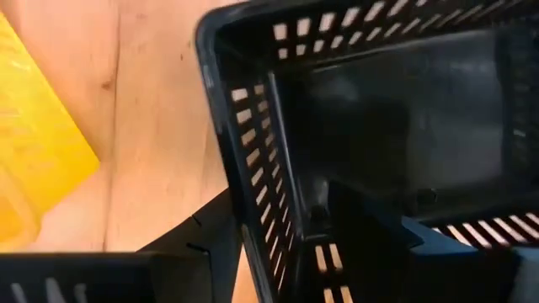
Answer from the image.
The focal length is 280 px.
(1) If the gripper were to line up with the black basket at 373,93, would it shift left or right?
1: right
2: left
Solution: 1
(2) If the end effector should aim straight at the yellow basket at 47,156, what in-plane move is needed?
1: 103 millimeters to the left, 14 millimeters up
2: 103 millimeters to the right, 14 millimeters up
Solution: 1
(3) In the gripper's frame of reference, is the black basket at 373,93 up or down from the jaws' axis, and how much?
1: 37 millimeters up
2: 37 millimeters down
Solution: 1
